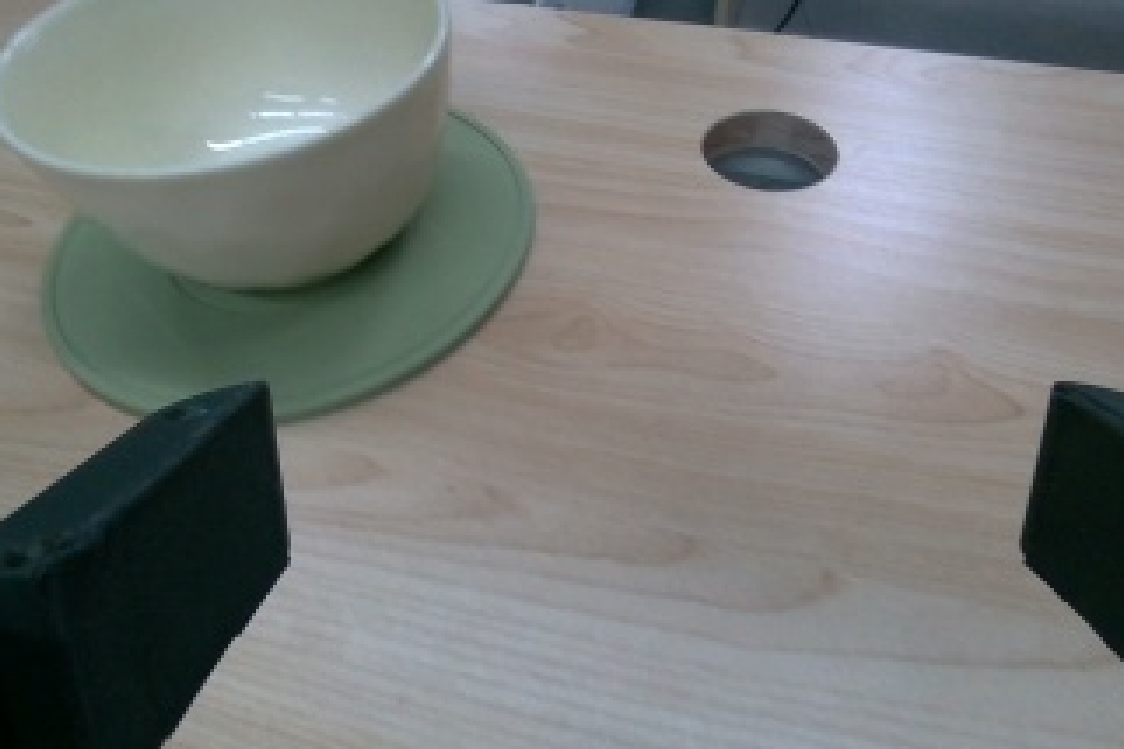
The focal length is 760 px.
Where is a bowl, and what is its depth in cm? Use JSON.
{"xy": [218, 92], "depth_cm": 25.8}
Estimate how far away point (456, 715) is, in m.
0.162
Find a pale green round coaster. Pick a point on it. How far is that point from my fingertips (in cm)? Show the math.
Where the fingertips would meet: pixel (650, 404), depth ≈ 11.2 cm
Pale green round coaster: pixel (162, 337), depth ≈ 22.6 cm
Ahead = object depth − fingertip depth = 22.6 − 11.2 = 11.4 cm
Right of the fingertips ≈ -13.6 cm
Down from the fingertips ≈ -1.3 cm
Straight-line distance = √(ahead² + right² + down²) = √(11.4² + (-13.6)² + (-1.3)²) = 17.8 cm
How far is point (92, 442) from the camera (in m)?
0.208
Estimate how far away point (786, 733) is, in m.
0.158
